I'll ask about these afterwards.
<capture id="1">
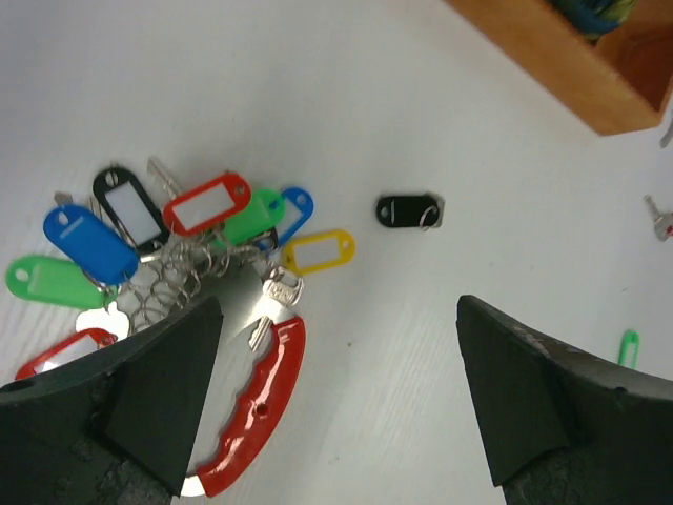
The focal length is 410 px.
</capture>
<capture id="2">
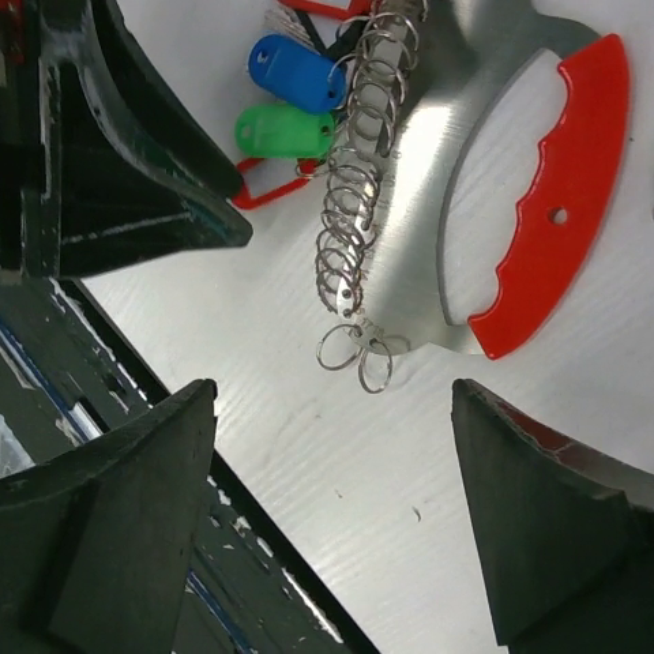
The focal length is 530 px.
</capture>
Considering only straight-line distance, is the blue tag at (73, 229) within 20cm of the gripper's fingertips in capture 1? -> yes
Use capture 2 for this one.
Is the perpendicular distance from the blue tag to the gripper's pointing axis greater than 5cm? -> no
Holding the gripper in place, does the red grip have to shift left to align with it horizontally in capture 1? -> no
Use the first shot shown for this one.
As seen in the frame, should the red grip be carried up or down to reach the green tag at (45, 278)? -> up
